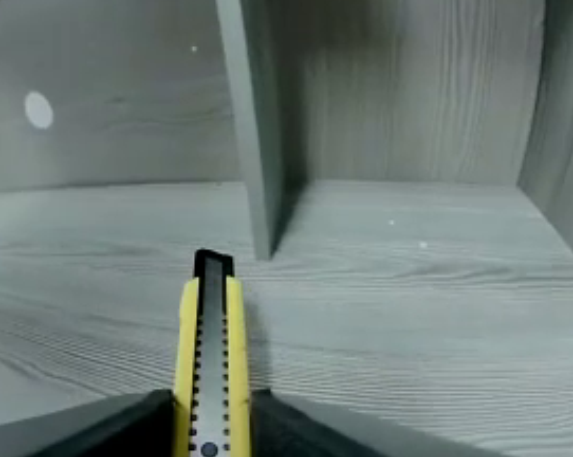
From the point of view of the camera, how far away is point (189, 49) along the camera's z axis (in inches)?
10.32

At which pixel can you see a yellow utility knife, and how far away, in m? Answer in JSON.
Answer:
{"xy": [206, 379], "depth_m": 0.106}

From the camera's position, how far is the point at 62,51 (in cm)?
26.2

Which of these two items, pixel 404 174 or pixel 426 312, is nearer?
pixel 426 312

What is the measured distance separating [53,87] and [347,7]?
321 mm

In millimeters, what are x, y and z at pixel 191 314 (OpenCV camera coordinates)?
(-37, 35, 120)

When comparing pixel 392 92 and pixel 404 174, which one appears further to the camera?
pixel 404 174

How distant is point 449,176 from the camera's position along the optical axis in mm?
309

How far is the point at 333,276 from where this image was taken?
204mm

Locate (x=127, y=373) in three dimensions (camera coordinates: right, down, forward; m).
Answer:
(-0.082, 0.079, 0.146)

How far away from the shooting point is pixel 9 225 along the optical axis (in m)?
0.282

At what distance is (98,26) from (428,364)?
38.1 centimetres

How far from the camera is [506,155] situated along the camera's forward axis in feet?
0.949

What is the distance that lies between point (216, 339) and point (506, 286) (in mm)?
181

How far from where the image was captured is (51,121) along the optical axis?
31.0 centimetres

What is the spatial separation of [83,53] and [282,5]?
21.0 centimetres

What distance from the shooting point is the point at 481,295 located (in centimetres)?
18.5

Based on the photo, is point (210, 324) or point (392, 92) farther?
point (392, 92)
